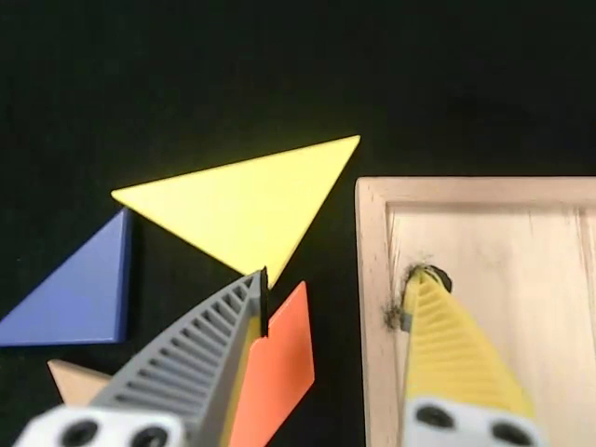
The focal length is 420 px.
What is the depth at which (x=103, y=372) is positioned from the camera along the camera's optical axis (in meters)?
0.143

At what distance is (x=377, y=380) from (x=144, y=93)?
0.138m

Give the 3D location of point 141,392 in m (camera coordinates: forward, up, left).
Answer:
(0.081, -0.033, 0.028)

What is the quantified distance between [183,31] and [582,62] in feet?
0.551

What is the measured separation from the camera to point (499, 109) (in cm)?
17.2

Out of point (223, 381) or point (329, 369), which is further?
point (329, 369)

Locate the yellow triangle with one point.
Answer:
(247, 200)

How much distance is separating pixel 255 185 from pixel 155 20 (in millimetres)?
85

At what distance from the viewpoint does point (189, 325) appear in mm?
101

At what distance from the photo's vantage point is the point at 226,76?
0.172m

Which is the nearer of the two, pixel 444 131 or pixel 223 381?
pixel 223 381

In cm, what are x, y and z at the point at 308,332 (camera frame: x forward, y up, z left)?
(14.4, -3.9, -0.7)

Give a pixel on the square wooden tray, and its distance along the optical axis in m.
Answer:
(372, 241), 0.151 m

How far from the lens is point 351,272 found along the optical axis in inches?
6.06

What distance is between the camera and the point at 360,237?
15.2cm

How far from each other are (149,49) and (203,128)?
0.136 ft

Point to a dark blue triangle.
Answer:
[84, 293]

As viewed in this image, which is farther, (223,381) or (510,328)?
(510,328)

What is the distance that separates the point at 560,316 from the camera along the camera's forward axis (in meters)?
0.153

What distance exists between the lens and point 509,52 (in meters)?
0.179
